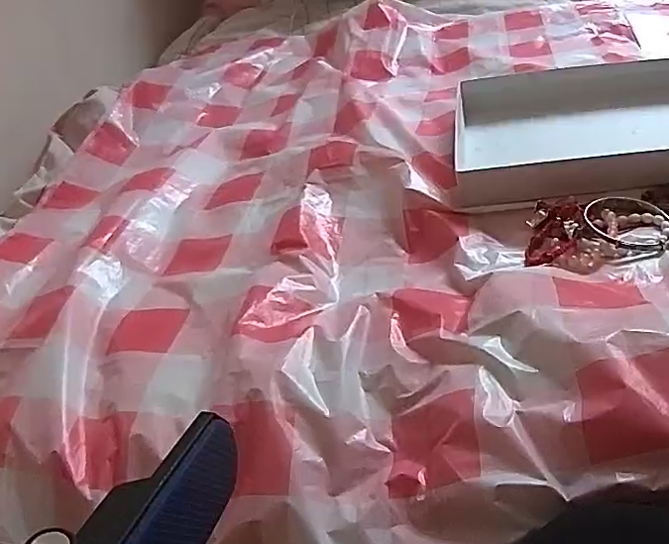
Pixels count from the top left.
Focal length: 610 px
Question: Pick the farther one: the point at <289, 178> or the point at <197, 294>.
Answer: the point at <289, 178>

Question: Pick the farther one: the point at <478, 388> or the point at <515, 1>.
Answer: the point at <515, 1>

Question: Pick the farther one: the point at <460, 133> or the point at <643, 347>.
Answer: the point at <460, 133>

Question: need distance the point at <197, 294> to the point at <460, 133>
Answer: 27.6 cm

Question: camera to the point at <141, 374> distance pls
Answer: 40.2 cm

Question: I need the actual distance from the point at <289, 178> to the point at <141, 374>, not the on-screen one.
Answer: 25.8 cm

Question: Can you measure the point at <515, 1> to the point at <643, 347>?
Answer: 81.0 cm

